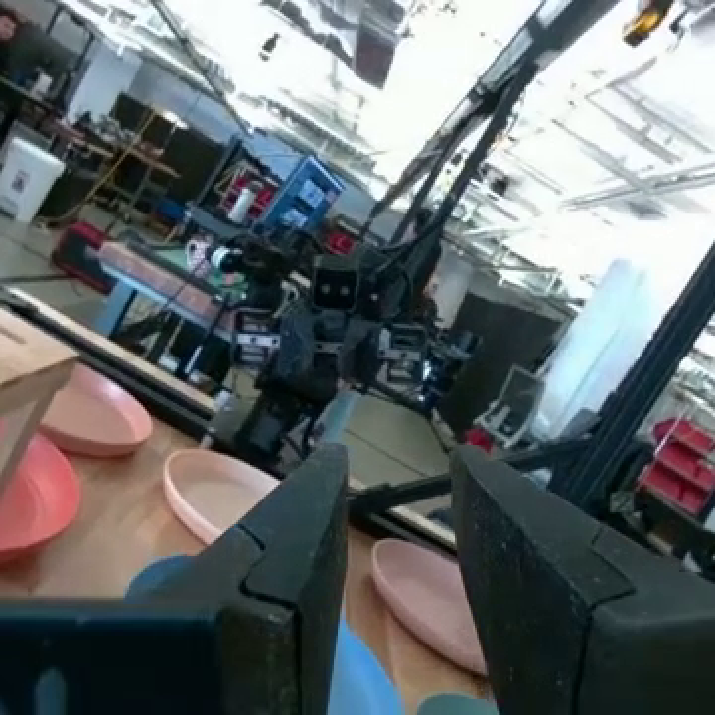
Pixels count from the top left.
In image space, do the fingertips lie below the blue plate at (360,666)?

No.

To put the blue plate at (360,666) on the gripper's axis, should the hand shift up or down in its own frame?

Down.

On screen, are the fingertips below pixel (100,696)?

No.

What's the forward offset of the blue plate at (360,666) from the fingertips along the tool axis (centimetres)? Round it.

~26 centimetres.

